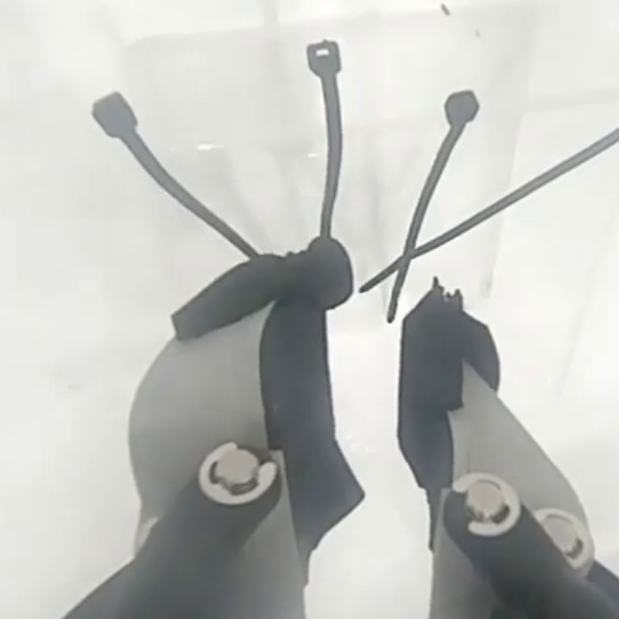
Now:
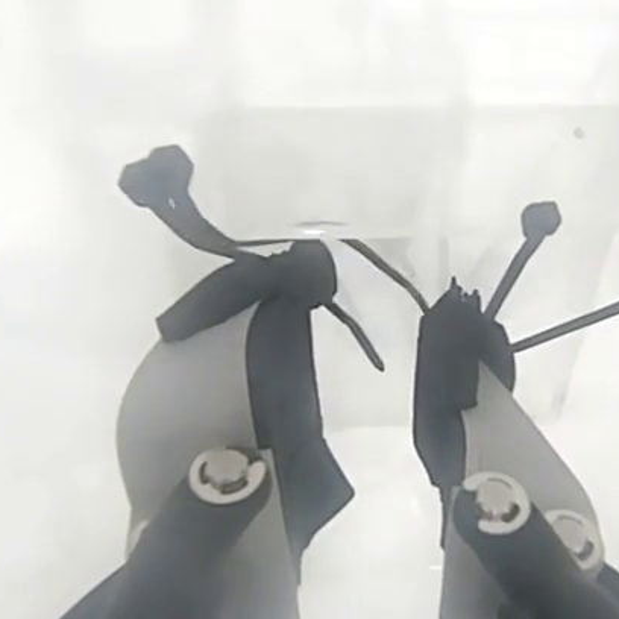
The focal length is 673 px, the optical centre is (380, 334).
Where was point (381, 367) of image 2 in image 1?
hidden
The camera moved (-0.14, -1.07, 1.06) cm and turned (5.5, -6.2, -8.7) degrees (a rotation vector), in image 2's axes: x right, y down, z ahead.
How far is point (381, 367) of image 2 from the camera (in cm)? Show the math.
Same point in image 1: hidden, so can't triangulate
Depth ≈ 17.3 cm
